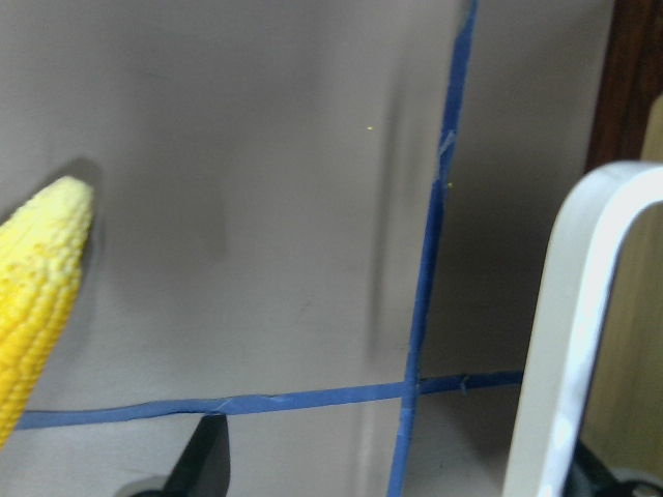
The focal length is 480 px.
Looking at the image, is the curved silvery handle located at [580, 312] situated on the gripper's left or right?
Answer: My answer: right.
